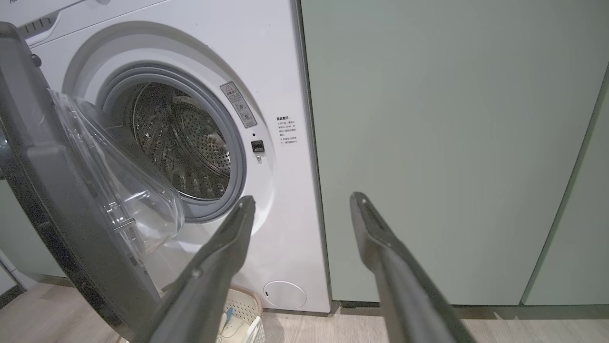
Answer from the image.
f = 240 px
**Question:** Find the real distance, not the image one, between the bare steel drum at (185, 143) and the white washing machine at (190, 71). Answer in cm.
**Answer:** About 31.9 cm, straight-line.

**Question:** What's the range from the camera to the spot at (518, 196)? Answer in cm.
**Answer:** The depth is 38.5 cm.

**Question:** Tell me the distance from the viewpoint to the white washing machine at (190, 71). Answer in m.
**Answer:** About 0.384 m from the camera.

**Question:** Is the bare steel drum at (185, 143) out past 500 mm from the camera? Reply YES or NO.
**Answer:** YES

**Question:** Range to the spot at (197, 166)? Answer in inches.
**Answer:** The depth is 25.3 in.

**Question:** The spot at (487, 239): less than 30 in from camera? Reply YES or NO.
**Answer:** YES

